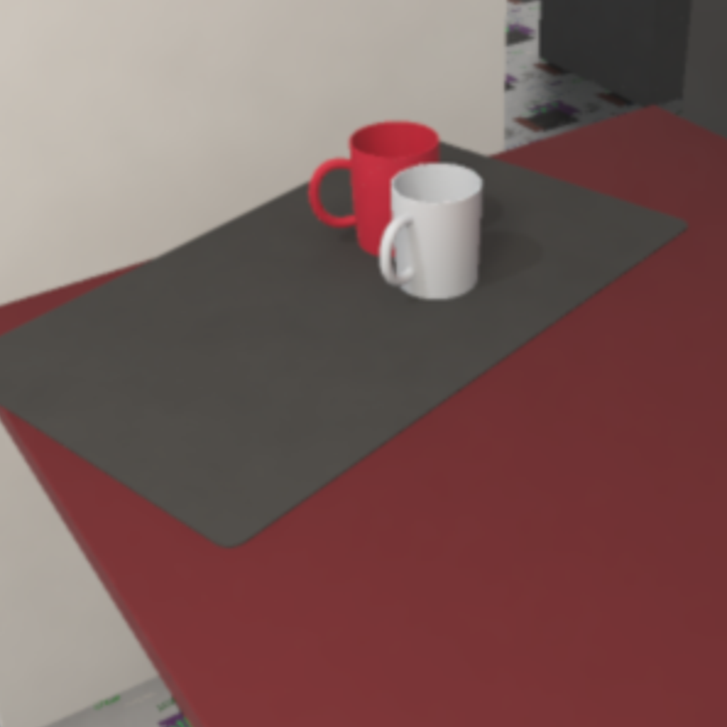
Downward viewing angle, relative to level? about 34 degrees
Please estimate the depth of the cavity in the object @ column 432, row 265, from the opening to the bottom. about 95mm
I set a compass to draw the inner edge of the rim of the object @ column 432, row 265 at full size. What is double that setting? about 77mm
